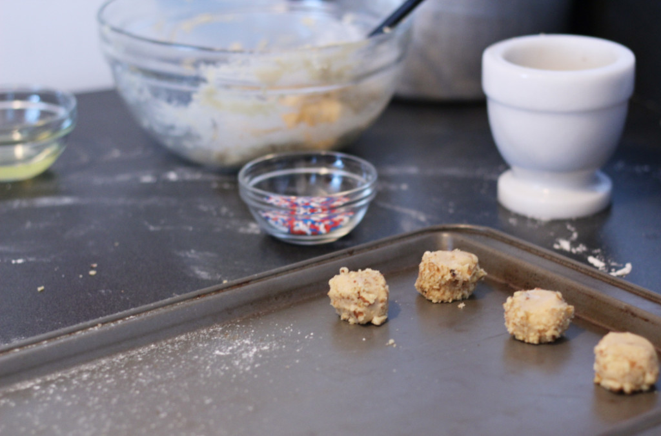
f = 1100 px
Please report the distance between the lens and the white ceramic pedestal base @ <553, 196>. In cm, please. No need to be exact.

Roughly 58 centimeters

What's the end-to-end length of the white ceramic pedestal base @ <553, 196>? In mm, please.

Roughly 59 millimeters

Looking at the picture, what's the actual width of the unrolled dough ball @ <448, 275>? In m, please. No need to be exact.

Roughly 0.03 meters

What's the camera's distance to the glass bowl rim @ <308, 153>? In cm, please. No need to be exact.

Roughly 60 centimeters

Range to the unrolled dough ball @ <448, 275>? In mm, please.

Roughly 488 millimeters

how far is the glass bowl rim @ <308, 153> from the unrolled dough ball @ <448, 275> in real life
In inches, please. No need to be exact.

Roughly 6 inches

